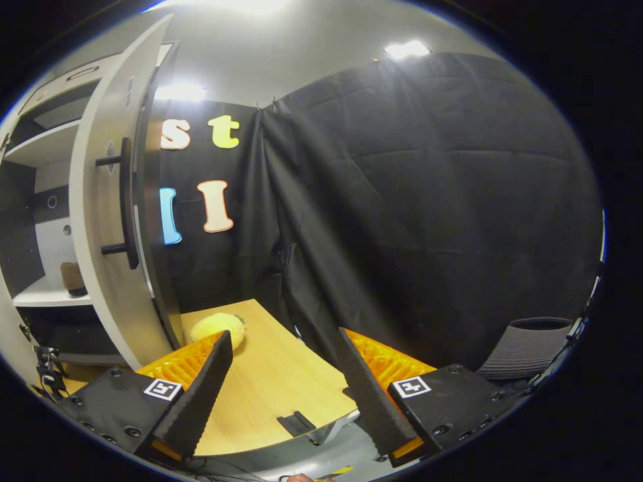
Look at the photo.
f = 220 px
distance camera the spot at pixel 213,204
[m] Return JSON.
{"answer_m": 0.998}

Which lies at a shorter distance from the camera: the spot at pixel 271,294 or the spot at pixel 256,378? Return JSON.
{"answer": "spot at pixel 256,378"}

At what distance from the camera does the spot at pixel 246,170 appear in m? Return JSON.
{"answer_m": 1.163}

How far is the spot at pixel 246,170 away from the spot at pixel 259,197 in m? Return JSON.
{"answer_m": 0.218}

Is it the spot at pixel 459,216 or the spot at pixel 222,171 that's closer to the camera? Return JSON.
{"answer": "spot at pixel 459,216"}

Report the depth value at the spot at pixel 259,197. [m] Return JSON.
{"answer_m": 1.182}

